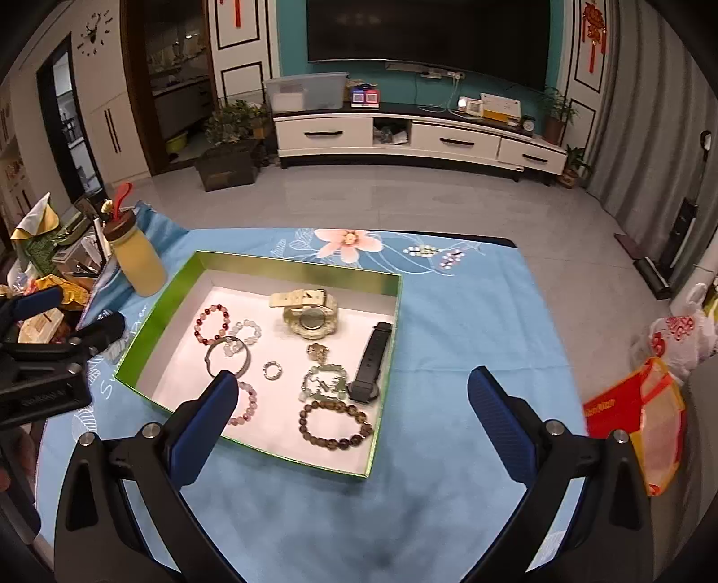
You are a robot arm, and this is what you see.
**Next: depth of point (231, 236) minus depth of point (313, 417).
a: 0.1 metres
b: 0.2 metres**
b

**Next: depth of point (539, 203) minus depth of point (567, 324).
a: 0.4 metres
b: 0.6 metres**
b

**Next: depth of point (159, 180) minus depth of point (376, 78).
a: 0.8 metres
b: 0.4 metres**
b

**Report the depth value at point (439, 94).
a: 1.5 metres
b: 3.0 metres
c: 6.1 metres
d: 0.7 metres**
a

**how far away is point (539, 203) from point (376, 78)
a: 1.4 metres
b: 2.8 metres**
a

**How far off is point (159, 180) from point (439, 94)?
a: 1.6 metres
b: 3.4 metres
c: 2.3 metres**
c

